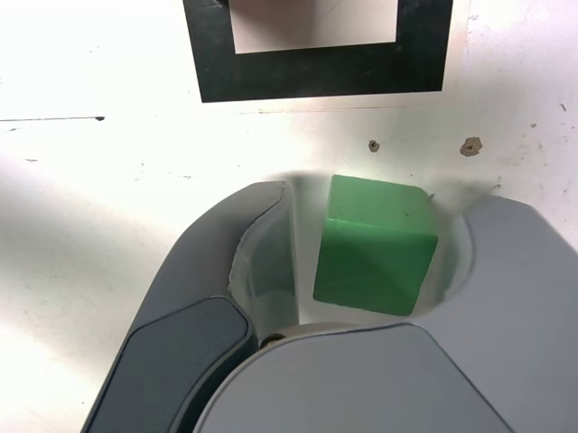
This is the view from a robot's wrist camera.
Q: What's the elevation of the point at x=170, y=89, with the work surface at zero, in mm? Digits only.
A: 0
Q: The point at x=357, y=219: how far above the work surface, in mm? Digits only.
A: 41
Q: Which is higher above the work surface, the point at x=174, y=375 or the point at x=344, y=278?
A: point at x=174, y=375
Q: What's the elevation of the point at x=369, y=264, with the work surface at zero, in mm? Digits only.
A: 46
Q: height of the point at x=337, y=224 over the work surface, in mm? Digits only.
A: 44
